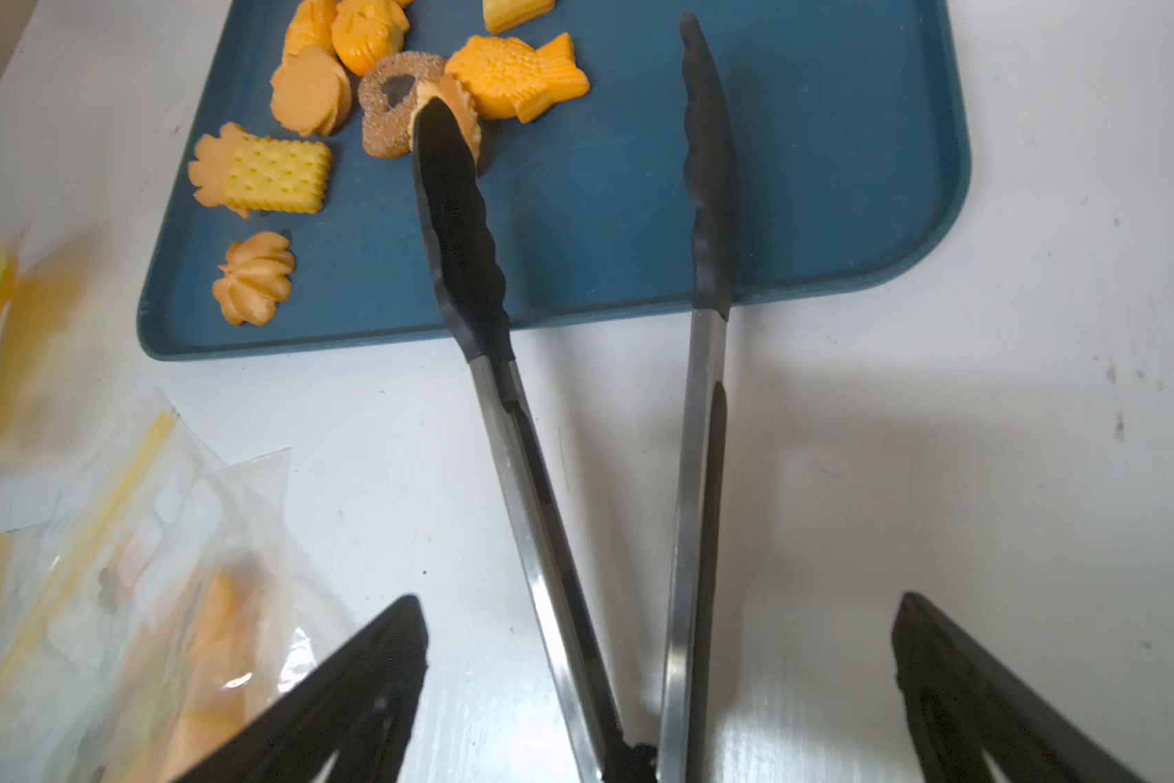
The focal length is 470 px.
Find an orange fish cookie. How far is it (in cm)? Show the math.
Position in the image: (519, 79)
Endpoints: (460, 81), (586, 76)
Span in pixels = sqrt((586 - 460)^2 + (81 - 76)^2) = 126 px
Actual span: about 5.5 cm
Depth = focal length * actual span / span in pixels = 470 * 5.5 / 126 = 20.5 cm
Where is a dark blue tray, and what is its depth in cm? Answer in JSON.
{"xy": [829, 30], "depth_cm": 17.1}
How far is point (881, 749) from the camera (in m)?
0.119
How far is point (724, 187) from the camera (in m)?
0.143
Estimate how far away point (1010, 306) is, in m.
0.135
